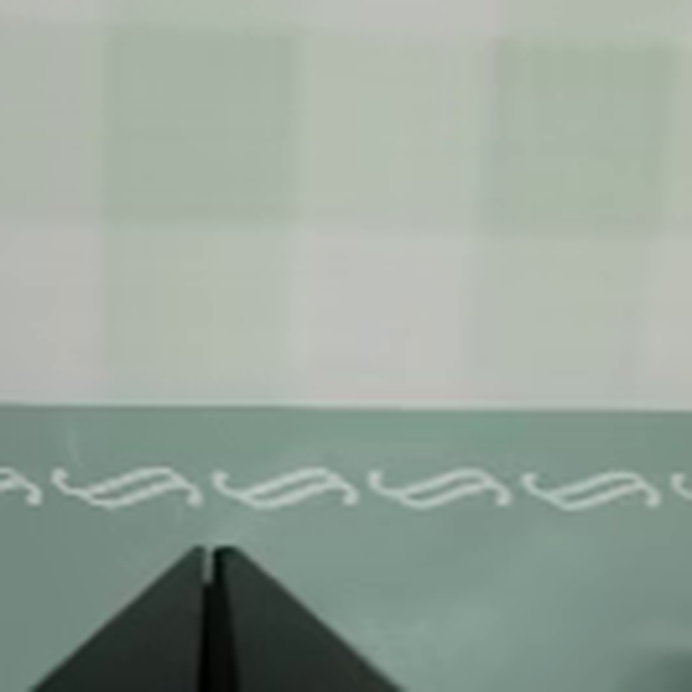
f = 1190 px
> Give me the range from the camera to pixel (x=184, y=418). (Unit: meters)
0.278 m
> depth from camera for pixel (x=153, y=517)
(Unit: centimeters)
28.3 cm
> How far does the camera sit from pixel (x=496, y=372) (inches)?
11.5 in
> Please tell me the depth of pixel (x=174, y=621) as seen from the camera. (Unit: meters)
0.158 m
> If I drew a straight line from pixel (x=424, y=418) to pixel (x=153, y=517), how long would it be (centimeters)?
6.9 cm
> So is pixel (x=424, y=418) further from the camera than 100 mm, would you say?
yes
